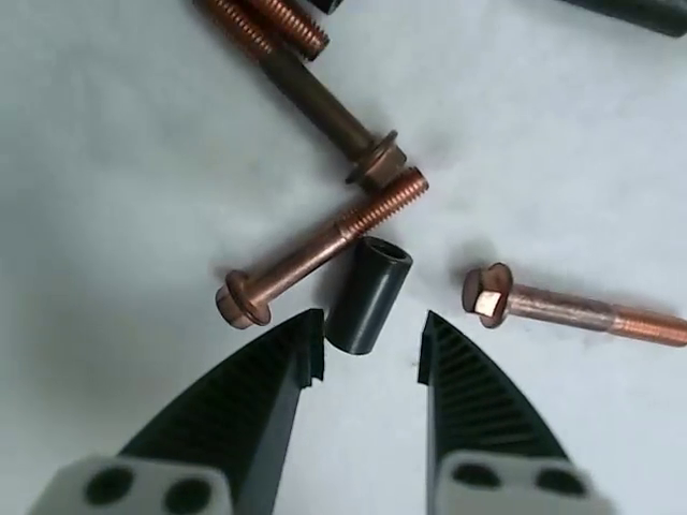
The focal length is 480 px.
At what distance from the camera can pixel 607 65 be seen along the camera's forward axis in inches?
5.27

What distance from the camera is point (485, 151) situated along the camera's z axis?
14.2 cm

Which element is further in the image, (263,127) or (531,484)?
(263,127)

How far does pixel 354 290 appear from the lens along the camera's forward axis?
0.471ft

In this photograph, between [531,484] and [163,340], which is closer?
[531,484]

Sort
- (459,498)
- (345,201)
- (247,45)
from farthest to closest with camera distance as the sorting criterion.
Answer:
(345,201) > (247,45) > (459,498)

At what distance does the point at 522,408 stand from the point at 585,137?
85 mm

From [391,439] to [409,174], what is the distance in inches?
3.86

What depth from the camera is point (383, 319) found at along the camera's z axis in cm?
14.9

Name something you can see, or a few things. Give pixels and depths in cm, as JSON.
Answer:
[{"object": "bolts", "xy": [311, 253], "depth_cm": 14.4}, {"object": "black sleeve", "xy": [368, 292], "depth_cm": 14.2}]

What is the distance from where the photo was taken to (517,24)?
13.2 cm

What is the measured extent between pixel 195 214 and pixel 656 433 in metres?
0.175

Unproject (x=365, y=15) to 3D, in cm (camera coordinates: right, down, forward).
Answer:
(0.3, -6.6, 13.2)

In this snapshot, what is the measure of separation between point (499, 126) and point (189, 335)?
121 mm

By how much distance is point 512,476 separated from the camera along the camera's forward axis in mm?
76

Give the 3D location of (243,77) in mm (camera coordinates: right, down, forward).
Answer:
(-31, -51, 139)

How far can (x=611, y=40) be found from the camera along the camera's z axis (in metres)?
0.132

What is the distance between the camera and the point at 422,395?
0.559 ft
